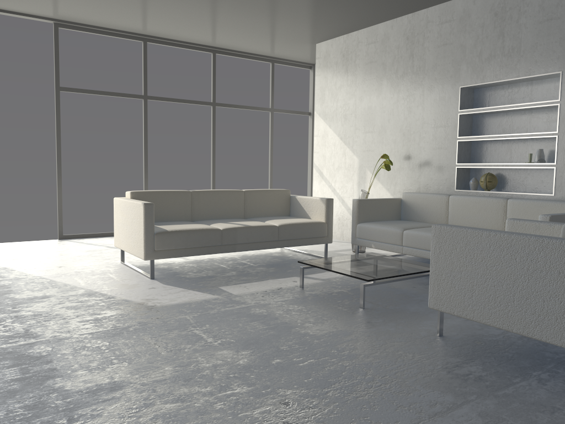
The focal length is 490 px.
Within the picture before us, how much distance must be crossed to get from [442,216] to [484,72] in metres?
1.35

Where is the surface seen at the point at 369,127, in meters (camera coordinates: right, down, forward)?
(1.00, -0.98, 5.63)

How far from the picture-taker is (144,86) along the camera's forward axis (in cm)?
616

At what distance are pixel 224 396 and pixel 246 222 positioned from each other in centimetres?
262

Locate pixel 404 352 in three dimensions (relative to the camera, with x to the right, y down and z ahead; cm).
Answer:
(58, 67, 233)

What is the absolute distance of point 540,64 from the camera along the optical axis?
4.01 m

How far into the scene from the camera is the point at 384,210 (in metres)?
4.85

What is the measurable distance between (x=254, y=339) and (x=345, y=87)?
4177 millimetres

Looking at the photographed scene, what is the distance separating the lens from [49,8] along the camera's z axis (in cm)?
512

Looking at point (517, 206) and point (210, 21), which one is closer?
point (517, 206)

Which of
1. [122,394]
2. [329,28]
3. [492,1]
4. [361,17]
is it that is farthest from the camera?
[329,28]

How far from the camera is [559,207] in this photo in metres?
3.69

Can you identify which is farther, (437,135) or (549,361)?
(437,135)

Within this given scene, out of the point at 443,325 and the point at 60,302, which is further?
the point at 60,302

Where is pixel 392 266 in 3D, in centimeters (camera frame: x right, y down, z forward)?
(78, 38, 347)

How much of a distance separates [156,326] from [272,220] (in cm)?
217

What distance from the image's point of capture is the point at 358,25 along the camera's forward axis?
554 cm

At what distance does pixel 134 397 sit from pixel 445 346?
148 cm

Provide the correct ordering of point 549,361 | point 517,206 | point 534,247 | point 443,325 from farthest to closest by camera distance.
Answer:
1. point 517,206
2. point 443,325
3. point 549,361
4. point 534,247

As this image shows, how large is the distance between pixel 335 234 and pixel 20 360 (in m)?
4.44

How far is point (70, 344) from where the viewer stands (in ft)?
7.74

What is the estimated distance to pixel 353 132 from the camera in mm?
5855

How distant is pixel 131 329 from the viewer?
8.53 ft
